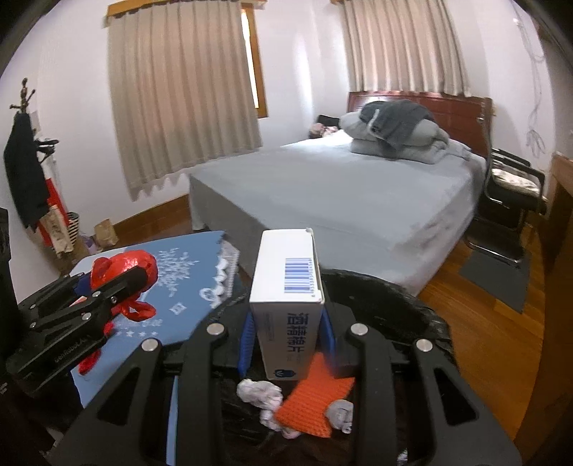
> What's the camera's distance to the bin located at (387, 290) (millimeters)? Roughly is fine. Digits only.
292
> Which lies at a shorter distance from the camera: the blue barcode located at (288, 286) or the surface at (395, 181)?
blue barcode located at (288, 286)
> The surface at (443, 345) and the surface at (355, 63): which is further from the camera?
surface at (355, 63)
> Which is farther from the spot the photo was taken from, the surface at (406, 317) or the surface at (345, 353)?
surface at (406, 317)
> nearer the camera? the surface at (299, 126) or the surface at (289, 360)
surface at (289, 360)
> If I drew a straight line from the blue barcode located at (288, 286) to the bin located at (387, 290), how long would it be (millimeters)? Roughly is fine. Digits only.
248
